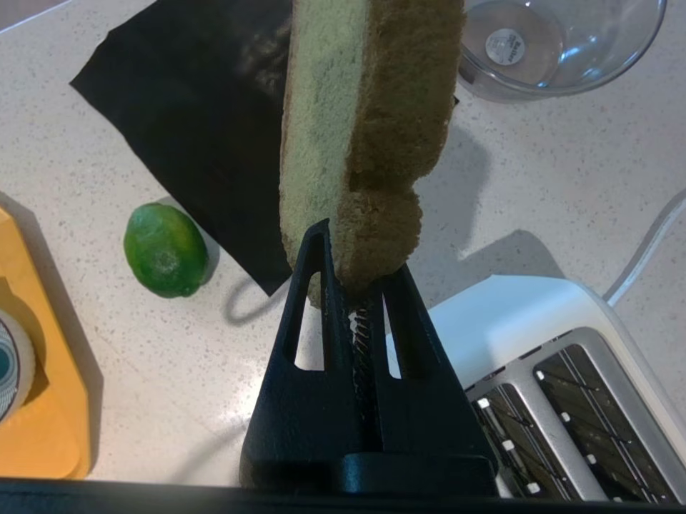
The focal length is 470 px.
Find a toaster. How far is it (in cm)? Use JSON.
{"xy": [557, 386], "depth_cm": 24.5}
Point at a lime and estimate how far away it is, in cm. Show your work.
Pixel: (166, 248)
Opposite edges: (131, 215), (201, 286)
Apparent size = √((201 - 131)² + (286 - 215)²) = 100 px
True size ≈ 8.0 cm
Depth = focal length × true size / apparent size = 470 × 8.0 / 100 = 37.6 cm
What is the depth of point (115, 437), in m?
0.397
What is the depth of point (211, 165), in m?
0.406
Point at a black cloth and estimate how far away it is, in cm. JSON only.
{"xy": [201, 106], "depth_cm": 40.5}
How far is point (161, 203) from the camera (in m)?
0.407
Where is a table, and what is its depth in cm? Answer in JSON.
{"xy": [522, 213], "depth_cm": 41.2}
